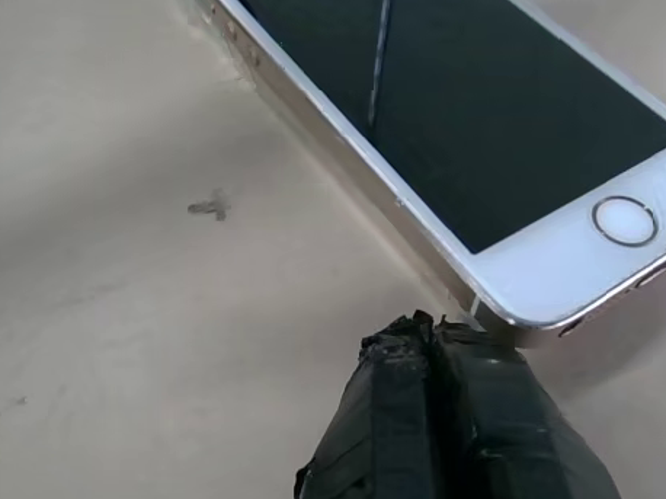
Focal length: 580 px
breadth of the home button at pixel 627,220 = 1.2 cm
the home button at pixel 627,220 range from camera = 10.4 cm
